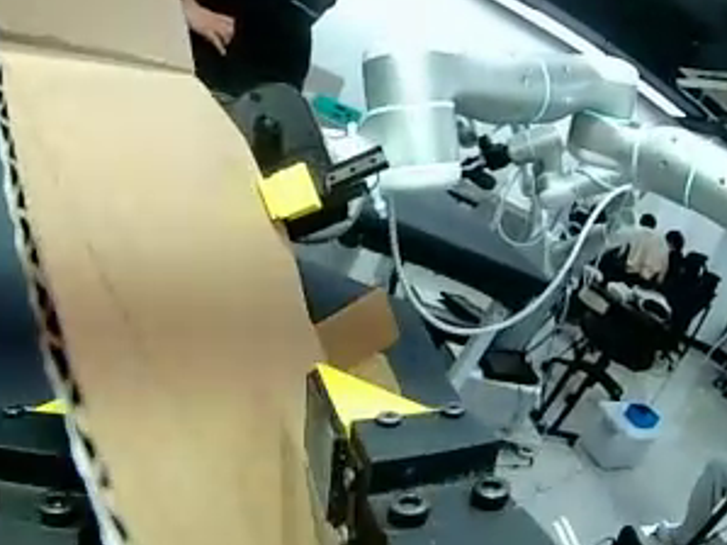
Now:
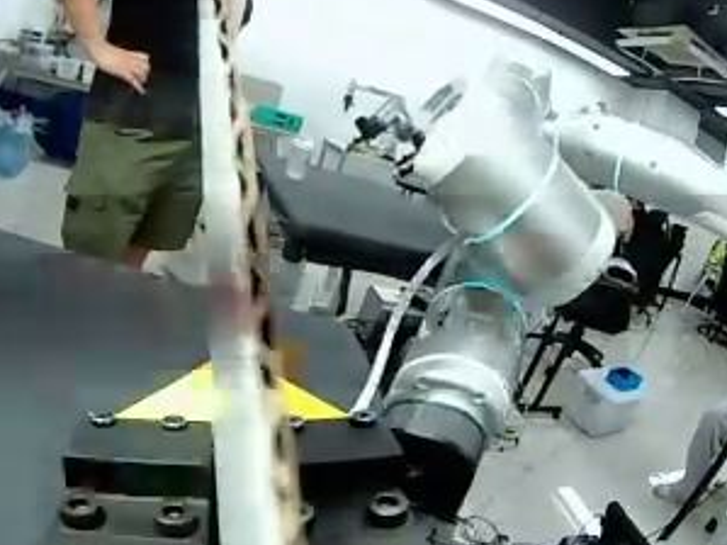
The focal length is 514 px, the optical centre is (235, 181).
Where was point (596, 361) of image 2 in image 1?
[616, 395]
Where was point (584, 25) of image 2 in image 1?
[647, 60]
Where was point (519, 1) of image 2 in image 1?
[587, 26]
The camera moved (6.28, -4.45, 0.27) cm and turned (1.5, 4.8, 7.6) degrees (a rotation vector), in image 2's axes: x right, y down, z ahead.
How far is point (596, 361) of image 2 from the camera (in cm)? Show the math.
Same point in image 1: (616, 395)
Lens distortion: too large to triangulate
Depth ≈ 257.0 cm
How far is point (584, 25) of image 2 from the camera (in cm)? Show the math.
Same point in image 1: (647, 60)
Lens distortion: too large to triangulate
Depth ≈ 452.2 cm
